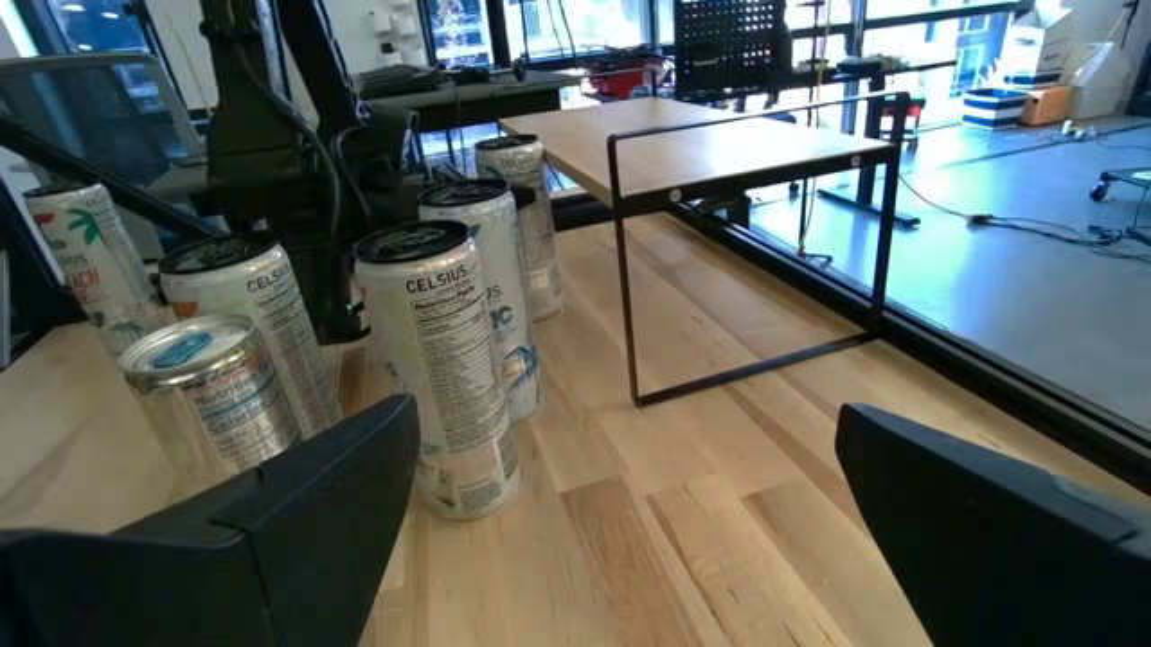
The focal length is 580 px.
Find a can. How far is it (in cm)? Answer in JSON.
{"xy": [418, 259], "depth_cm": 25.3}
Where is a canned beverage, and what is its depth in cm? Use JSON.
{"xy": [74, 212], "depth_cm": 48.6}
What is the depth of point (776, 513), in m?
0.306
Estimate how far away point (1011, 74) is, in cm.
457.7
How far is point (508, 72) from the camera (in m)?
1.244
